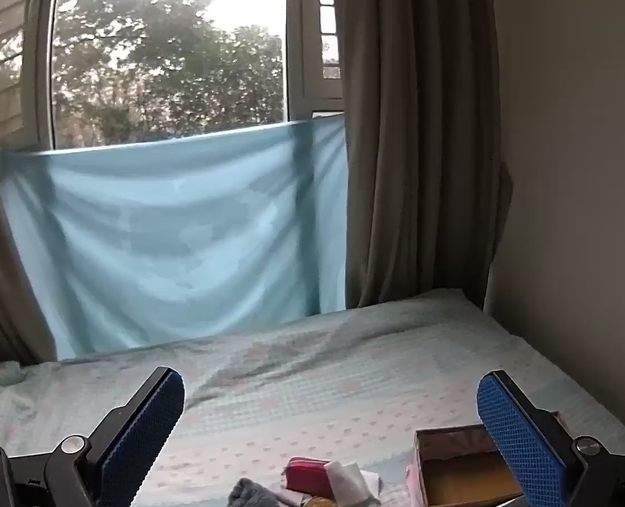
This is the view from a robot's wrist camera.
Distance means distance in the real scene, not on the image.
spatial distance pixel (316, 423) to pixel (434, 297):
62.7 centimetres
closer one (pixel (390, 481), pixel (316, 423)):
Pixel (390, 481)
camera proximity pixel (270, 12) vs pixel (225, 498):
Pixel (225, 498)
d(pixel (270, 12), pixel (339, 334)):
108.9 centimetres
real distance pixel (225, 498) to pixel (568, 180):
116.8 centimetres
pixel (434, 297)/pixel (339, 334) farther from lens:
Pixel (434, 297)
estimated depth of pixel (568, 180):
78.9 centimetres
